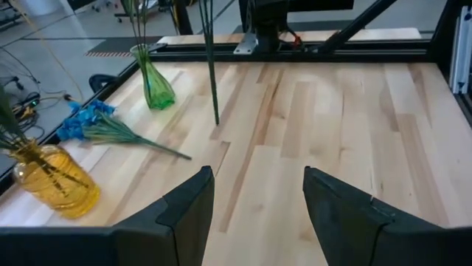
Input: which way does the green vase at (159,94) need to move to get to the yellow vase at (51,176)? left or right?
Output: left
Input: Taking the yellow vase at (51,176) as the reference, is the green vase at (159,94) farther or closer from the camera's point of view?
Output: farther
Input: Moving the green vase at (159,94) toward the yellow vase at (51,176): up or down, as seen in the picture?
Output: down
